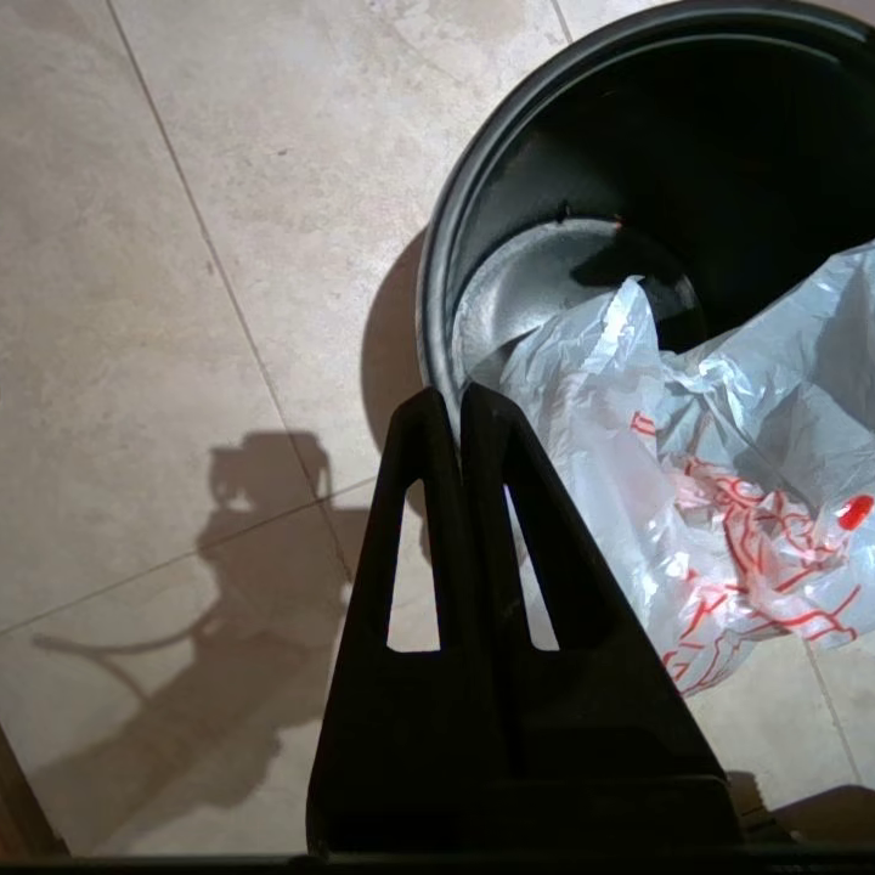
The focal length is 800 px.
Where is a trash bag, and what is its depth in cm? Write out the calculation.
Location: (785, 459)
Edge pixels: (769, 307), (872, 630)
Span in pixels = √((872 − 769)² + (630 − 307)²) = 339 px
Actual span ≈ 16.0 cm
Depth = focal length × actual span ÷ span in pixels = 800 × 16.0 ÷ 339 = 37.8 cm
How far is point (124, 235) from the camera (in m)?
0.59
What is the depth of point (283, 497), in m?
0.61
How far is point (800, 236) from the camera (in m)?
0.42
